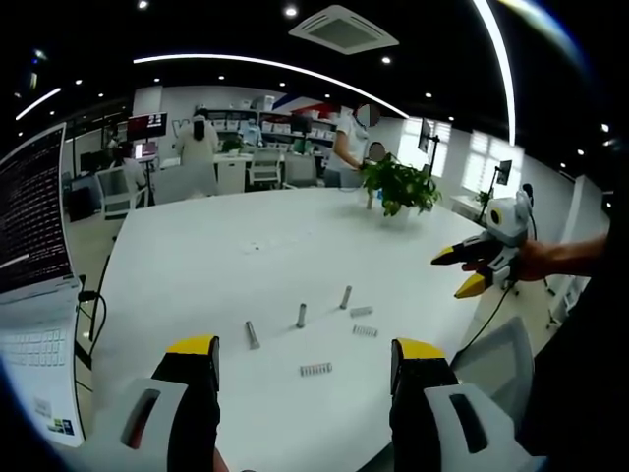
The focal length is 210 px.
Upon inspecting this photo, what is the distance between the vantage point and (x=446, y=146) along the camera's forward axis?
424.3cm

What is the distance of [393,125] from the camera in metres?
5.188

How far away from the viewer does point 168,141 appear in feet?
13.445

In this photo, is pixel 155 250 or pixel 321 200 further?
pixel 321 200

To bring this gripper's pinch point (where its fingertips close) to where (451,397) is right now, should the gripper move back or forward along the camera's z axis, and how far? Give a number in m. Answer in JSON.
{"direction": "back", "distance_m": 0.070}

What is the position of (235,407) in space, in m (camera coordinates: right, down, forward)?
(-0.107, 0.234, 0.220)

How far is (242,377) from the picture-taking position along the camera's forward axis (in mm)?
269

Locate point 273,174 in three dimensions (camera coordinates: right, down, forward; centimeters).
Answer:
(-55.4, -110.8, 308.1)

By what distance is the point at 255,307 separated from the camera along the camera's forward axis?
1.347 ft

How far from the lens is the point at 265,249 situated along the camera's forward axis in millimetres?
619

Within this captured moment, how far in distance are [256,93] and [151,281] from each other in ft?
20.462

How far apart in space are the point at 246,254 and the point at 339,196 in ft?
2.924

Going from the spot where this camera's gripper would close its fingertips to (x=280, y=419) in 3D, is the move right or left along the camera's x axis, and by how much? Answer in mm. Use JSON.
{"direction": "left", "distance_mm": 44}

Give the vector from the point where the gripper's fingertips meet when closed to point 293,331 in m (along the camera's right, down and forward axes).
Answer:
(-0.034, 0.104, 0.254)

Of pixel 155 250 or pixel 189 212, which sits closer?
pixel 155 250

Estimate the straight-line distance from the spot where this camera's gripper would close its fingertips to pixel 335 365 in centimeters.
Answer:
24.9

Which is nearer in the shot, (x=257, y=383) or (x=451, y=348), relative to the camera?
(x=257, y=383)

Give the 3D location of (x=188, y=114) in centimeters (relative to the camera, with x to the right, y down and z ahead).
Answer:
(-321.2, -347.9, 402.2)

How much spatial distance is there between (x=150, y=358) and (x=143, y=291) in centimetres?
19.5

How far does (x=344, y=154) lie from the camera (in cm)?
155.1

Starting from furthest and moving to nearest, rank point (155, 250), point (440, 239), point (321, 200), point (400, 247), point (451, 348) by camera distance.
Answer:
point (321, 200) → point (440, 239) → point (400, 247) → point (155, 250) → point (451, 348)

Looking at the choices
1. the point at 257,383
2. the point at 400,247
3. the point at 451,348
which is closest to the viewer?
the point at 257,383

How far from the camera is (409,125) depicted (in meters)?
4.862

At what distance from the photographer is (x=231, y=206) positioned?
91.0cm

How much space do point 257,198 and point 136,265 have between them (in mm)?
728

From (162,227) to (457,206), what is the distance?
390.1cm

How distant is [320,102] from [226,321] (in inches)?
274.66
